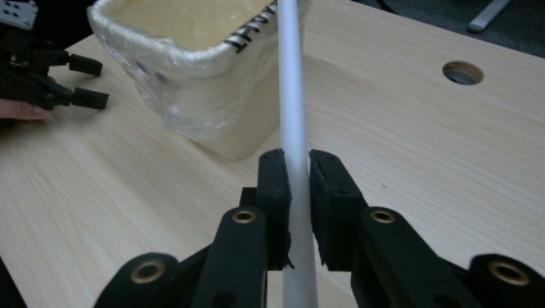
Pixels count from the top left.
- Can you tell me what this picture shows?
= A black gripper holds a long white rod over a light wood-grain table, with a plastic-lined beige bin behind it and another black gripper at the left.
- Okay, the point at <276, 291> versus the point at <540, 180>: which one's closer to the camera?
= point at <276, 291>
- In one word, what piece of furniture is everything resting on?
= Table
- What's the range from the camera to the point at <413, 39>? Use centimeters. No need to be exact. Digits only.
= 42
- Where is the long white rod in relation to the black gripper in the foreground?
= The white rod is held between the two black jaws of the gripper.
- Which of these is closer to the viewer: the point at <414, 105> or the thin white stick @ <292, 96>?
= thin white stick @ <292, 96>
